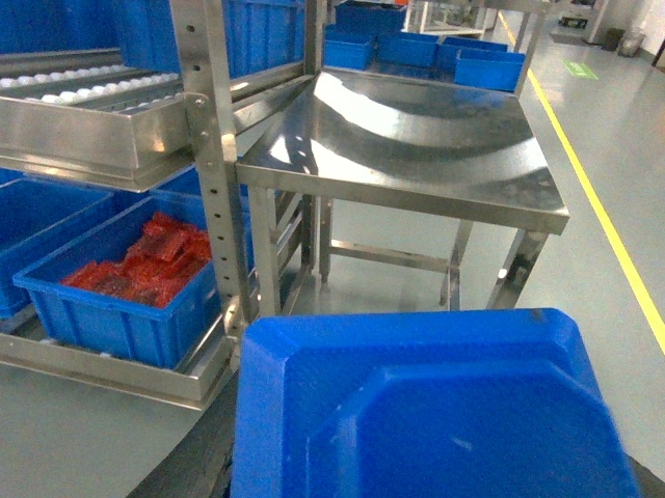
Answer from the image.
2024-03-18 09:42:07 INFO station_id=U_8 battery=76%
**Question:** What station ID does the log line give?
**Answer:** U_8

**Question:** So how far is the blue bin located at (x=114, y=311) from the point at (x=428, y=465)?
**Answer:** about 90.1 cm

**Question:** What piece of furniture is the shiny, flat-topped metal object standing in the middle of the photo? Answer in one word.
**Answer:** Table

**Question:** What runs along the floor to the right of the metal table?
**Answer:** A yellow line

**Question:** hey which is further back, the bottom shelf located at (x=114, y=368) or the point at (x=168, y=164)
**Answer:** the bottom shelf located at (x=114, y=368)

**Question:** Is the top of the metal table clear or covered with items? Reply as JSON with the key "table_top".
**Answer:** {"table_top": "clear"}

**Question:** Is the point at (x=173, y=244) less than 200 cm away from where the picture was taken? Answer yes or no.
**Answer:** yes

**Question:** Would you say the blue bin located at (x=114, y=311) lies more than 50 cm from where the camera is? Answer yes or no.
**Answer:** yes

